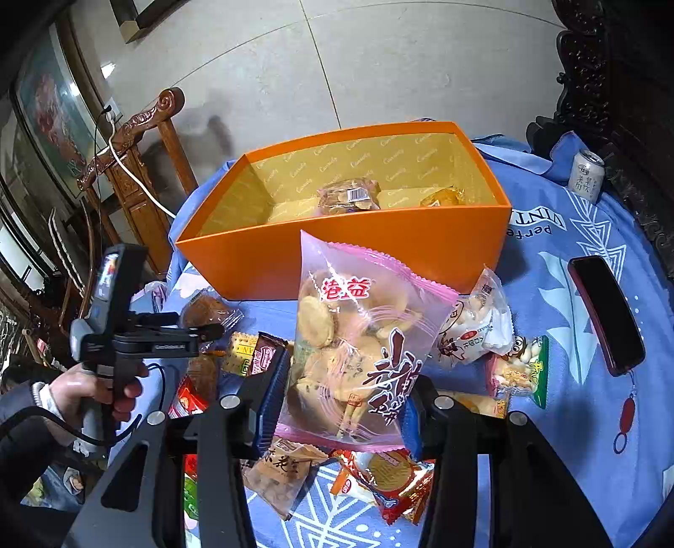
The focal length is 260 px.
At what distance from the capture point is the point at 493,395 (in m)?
0.179

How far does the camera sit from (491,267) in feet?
0.705

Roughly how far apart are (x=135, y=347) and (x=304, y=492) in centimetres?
19.3

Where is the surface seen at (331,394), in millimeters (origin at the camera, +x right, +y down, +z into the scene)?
(-3, 41, 93)

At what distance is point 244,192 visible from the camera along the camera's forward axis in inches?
14.70

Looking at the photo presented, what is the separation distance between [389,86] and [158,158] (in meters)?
0.693

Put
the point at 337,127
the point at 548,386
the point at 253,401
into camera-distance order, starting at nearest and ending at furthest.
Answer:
the point at 253,401 → the point at 548,386 → the point at 337,127

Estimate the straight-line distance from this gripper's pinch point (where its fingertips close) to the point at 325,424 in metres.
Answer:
0.041

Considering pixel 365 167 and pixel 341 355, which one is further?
pixel 365 167

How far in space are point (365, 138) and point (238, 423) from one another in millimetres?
377

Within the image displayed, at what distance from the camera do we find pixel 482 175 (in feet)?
0.717

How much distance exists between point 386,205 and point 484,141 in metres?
0.279

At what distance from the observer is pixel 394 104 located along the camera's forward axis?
16.05 inches

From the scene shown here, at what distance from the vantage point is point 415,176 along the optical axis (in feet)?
1.212

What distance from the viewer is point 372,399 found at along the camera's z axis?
0.086 m

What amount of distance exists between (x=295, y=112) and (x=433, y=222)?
45.6 centimetres

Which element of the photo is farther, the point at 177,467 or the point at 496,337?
the point at 496,337

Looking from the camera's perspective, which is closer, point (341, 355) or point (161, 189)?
point (341, 355)

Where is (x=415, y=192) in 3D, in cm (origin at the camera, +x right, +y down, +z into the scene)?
(12.2, -15.0, 37.9)

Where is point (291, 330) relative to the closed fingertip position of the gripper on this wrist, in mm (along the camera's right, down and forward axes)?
(-54, 12, 157)

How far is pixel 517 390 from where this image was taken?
0.566 ft

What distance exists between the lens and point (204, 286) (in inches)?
14.64

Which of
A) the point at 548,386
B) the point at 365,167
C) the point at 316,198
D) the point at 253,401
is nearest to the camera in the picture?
the point at 253,401

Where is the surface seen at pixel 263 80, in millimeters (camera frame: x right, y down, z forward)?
(-158, -433, 399)

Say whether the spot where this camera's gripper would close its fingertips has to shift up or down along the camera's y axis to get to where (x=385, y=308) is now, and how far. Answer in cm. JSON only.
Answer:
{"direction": "up", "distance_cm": 2.8}

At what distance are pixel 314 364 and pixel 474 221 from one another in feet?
0.529

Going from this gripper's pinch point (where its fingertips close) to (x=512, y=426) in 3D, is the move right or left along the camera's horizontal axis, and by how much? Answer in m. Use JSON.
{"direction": "right", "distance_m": 0.051}
